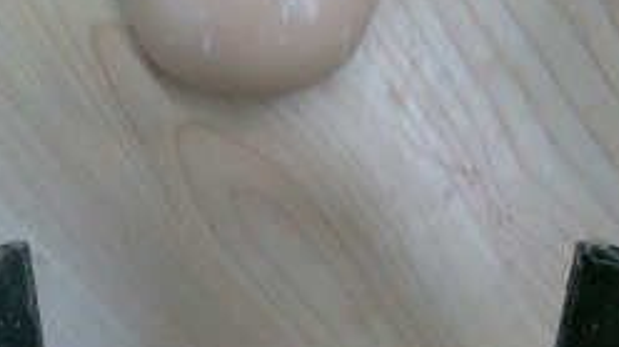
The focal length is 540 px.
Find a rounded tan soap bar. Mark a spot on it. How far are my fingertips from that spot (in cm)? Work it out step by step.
Where the fingertips would meet: at (311, 275), depth ≈ 11.2 cm
Rounded tan soap bar: at (248, 13), depth ≈ 11.2 cm
Ahead = object depth - fingertip depth = 11.2 - 11.2 = 0.0 cm
Right of the fingertips ≈ -1.3 cm
Down from the fingertips ≈ -5.4 cm
Distance = sqrt(ahead^2 + right^2 + down^2) = sqrt(0.0^2 + (-1.3)^2 + (-5.4)^2) = 5.6 cm
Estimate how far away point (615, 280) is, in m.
0.076
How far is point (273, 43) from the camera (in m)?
0.114
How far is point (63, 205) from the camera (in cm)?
13.9
